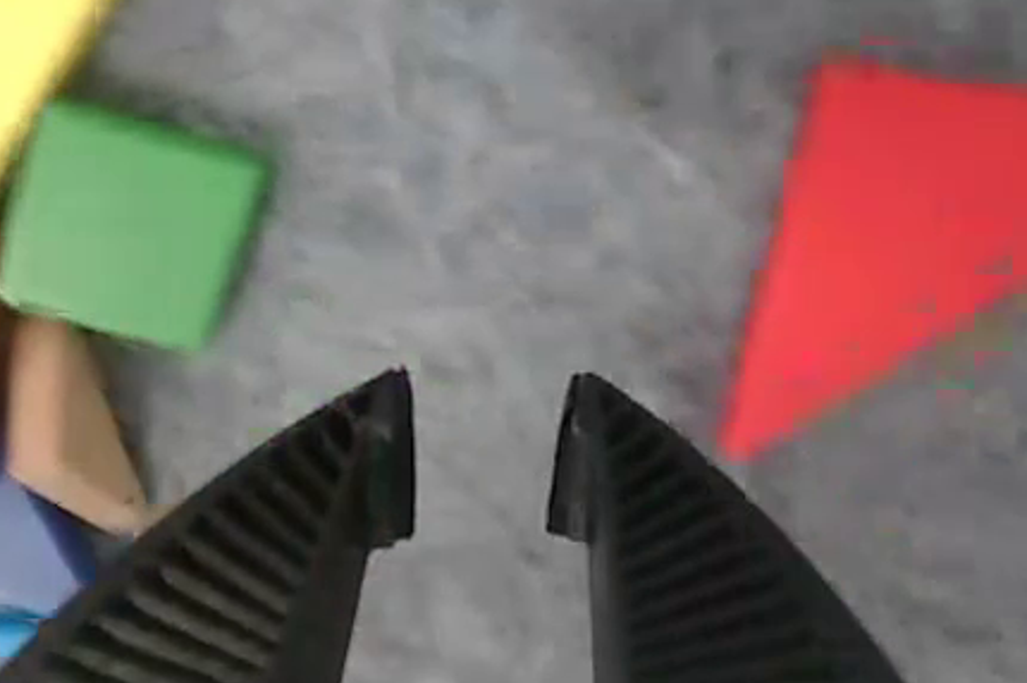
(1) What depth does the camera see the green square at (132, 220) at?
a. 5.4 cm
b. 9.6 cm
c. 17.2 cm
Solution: c
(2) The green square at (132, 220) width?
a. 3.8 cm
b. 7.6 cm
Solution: a
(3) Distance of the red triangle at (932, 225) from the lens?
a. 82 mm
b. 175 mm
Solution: b
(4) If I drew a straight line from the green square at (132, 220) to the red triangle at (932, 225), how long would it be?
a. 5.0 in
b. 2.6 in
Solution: a
